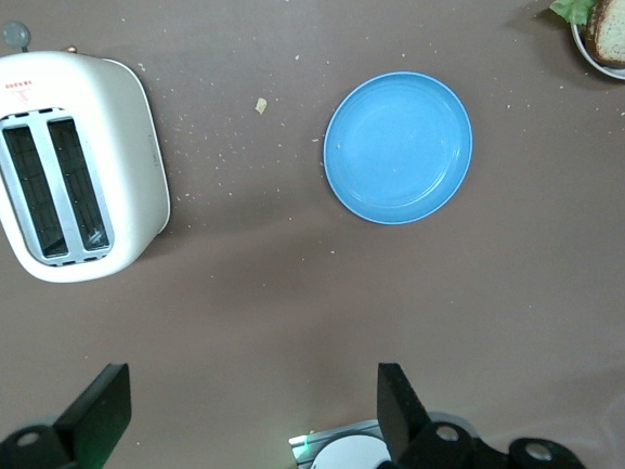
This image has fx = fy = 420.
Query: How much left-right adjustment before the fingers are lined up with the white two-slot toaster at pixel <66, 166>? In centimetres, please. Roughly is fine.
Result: 20cm to the left
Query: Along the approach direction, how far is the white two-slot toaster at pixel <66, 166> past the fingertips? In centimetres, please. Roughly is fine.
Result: ~26cm
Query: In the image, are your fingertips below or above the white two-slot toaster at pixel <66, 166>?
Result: below
